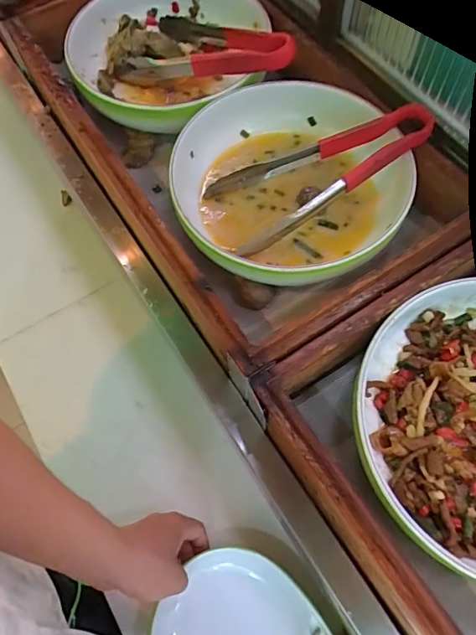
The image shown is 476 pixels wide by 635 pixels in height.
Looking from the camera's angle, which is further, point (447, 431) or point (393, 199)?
point (393, 199)

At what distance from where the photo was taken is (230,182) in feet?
1.651

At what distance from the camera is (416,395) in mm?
407

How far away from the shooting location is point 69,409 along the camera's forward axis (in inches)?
23.12

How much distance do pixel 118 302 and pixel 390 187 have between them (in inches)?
14.39

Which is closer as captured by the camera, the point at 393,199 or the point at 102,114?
the point at 393,199

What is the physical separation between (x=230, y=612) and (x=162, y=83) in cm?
59.8

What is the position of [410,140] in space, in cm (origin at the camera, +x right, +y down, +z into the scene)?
(16.5, -17.0, 45.2)

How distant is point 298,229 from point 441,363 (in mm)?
190

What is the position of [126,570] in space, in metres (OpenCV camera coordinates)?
(-0.097, 0.220, 0.411)

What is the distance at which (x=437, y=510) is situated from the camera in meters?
0.368

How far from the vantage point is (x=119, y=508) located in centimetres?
52.5

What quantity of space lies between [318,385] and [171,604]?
0.271 m

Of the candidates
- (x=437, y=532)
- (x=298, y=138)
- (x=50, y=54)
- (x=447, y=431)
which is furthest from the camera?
(x=50, y=54)

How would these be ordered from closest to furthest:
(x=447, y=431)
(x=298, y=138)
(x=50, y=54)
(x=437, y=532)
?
(x=437, y=532), (x=447, y=431), (x=298, y=138), (x=50, y=54)

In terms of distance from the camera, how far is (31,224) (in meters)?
0.694

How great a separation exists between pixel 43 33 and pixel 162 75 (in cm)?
17.3

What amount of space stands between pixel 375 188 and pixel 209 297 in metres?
0.226

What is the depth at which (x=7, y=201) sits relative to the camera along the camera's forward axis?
0.702 meters

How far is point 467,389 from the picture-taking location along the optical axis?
415mm

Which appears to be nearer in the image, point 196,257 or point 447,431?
point 447,431

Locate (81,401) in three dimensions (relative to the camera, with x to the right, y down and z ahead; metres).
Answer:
(-0.196, 0.106, 0.592)

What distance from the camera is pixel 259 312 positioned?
0.486 m
